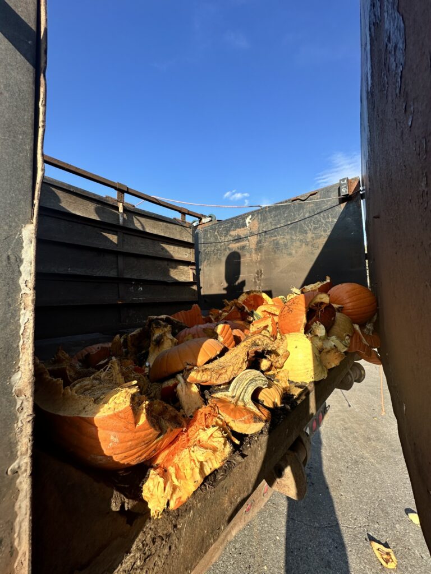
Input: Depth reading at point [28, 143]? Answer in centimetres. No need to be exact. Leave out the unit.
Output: 56
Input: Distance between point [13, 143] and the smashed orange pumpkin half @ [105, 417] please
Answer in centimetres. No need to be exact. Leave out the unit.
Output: 62
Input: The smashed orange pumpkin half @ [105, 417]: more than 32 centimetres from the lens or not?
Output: Yes
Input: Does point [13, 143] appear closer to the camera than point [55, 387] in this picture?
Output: Yes
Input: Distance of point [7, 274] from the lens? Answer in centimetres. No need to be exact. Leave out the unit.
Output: 53
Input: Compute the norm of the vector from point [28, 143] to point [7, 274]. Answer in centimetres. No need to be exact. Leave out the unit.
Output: 26
